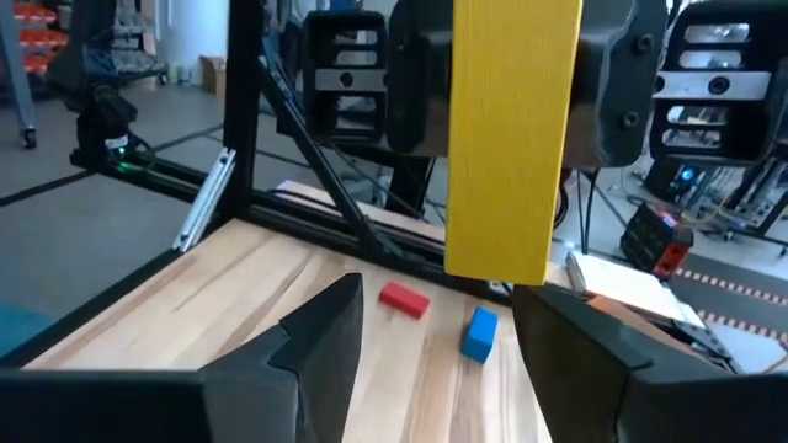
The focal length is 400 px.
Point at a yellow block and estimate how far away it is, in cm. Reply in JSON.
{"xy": [515, 35], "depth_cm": 8.5}
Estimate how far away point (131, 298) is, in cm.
42.0
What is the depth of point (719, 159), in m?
0.15
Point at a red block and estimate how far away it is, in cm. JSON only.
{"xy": [403, 299], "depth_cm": 51.3}
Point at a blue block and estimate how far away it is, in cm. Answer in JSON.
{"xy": [480, 334], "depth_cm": 46.2}
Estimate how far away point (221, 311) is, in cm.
43.6
